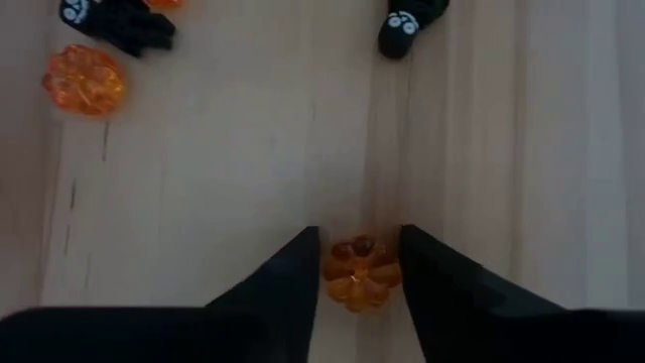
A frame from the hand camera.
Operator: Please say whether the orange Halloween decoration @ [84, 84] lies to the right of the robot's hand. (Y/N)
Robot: N.
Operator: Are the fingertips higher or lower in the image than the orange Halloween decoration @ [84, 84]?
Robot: The fingertips are lower in the image.
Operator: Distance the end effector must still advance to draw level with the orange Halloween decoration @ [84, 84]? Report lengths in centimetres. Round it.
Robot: About 2 centimetres along the axis.
